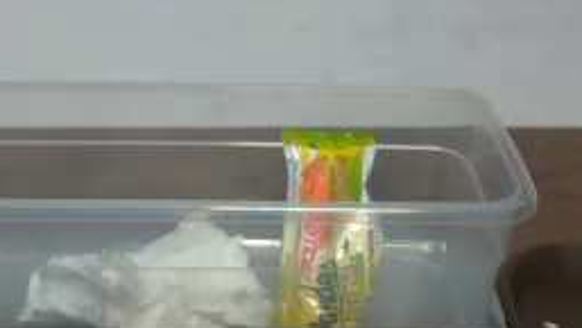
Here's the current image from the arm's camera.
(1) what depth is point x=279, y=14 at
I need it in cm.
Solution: ~58.5 cm
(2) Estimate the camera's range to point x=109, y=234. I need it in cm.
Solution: ~30.5 cm
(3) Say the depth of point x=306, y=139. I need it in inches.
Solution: ~15.9 in
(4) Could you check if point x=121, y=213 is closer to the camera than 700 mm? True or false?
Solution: true
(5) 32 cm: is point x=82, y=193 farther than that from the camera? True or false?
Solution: true
